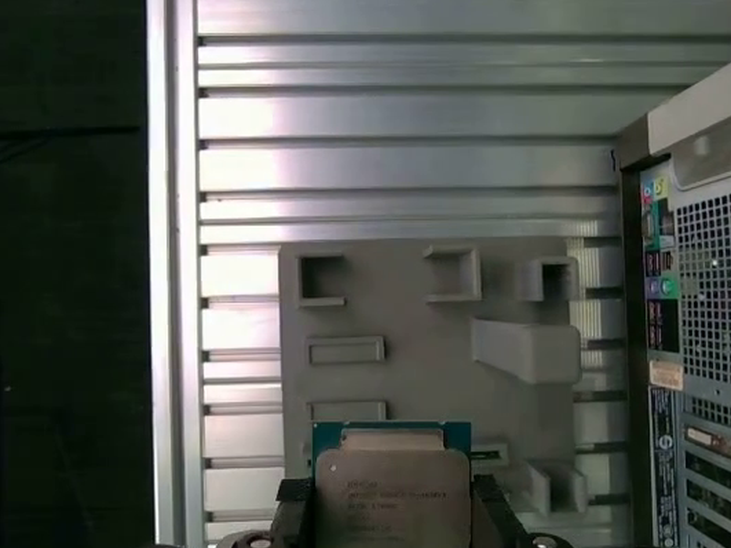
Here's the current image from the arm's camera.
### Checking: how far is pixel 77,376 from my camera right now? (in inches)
47.9

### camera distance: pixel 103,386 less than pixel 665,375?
No

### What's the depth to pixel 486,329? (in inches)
14.7

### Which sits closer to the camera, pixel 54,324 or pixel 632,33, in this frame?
pixel 632,33

